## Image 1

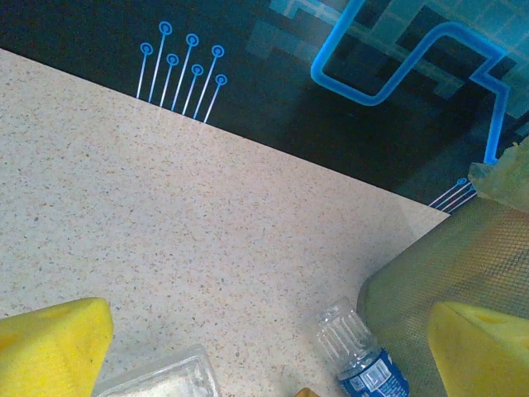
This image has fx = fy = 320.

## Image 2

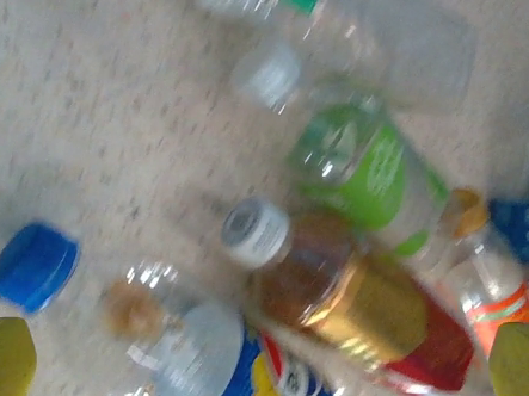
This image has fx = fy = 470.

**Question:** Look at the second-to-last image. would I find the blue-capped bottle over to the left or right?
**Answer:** right

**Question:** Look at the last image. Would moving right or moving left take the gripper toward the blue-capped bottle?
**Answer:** left

